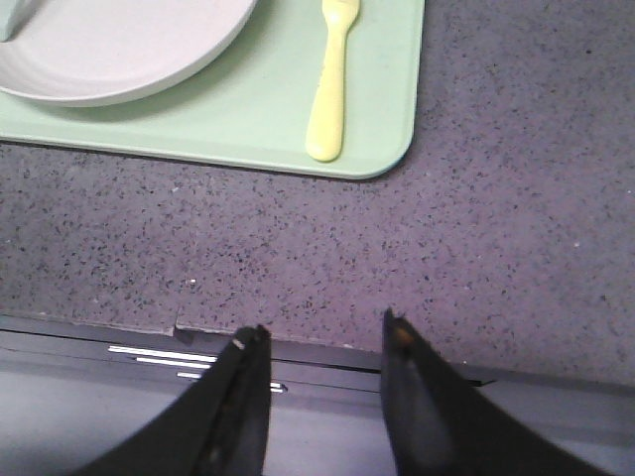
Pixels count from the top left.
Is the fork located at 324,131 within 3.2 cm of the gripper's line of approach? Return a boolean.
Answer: true
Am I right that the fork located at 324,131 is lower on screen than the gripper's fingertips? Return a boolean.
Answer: false
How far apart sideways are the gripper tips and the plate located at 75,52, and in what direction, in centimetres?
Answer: 17.2 cm left
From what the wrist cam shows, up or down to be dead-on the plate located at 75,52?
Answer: up
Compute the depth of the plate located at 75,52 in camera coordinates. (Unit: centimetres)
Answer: around 34.6 cm
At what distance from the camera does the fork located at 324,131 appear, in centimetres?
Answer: around 30.4 cm
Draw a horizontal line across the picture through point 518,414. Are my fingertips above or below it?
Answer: above
